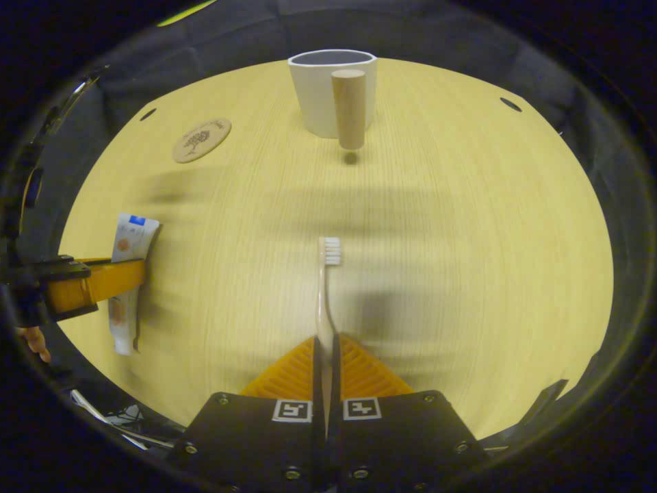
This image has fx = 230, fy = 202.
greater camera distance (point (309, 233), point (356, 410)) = point (309, 233)
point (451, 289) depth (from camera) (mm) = 149
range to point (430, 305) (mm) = 147
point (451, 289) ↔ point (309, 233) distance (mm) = 123
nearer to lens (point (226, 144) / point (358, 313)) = point (358, 313)
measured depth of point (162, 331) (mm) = 154
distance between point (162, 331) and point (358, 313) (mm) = 190
